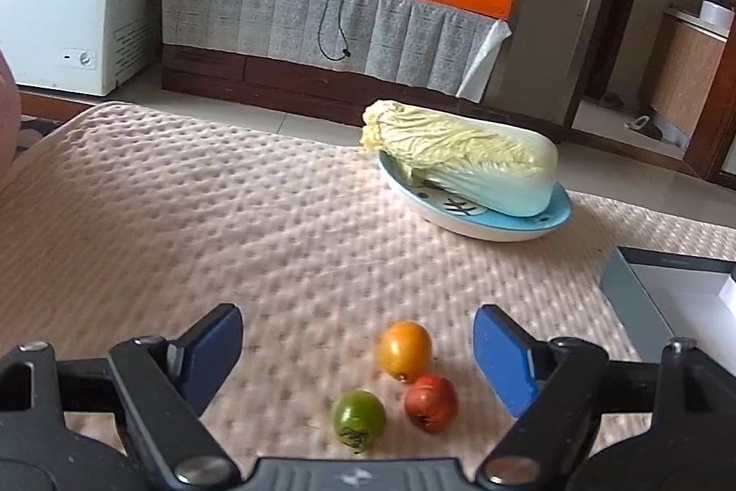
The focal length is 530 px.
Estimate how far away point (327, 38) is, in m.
1.721
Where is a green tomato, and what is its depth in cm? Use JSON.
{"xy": [358, 412], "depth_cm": 25.0}
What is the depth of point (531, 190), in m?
0.471
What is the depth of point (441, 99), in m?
1.813
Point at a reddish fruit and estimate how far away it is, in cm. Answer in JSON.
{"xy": [432, 400], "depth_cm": 26.3}
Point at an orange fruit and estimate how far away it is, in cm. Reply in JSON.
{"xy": [404, 348], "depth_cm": 29.3}
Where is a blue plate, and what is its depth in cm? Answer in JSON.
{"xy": [514, 229], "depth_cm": 43.1}
